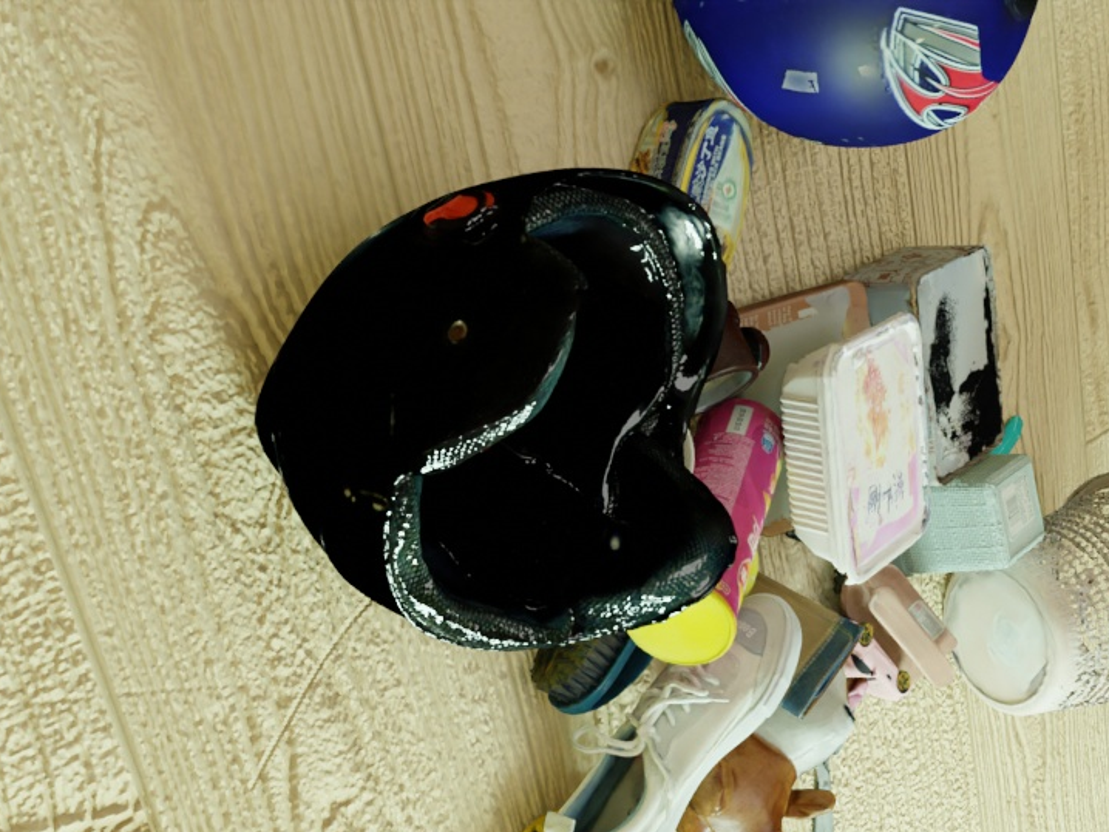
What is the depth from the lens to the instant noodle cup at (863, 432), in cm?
102.3
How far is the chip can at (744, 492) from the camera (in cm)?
95.5
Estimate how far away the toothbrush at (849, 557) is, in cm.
118.7
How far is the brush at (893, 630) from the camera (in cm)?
118.8
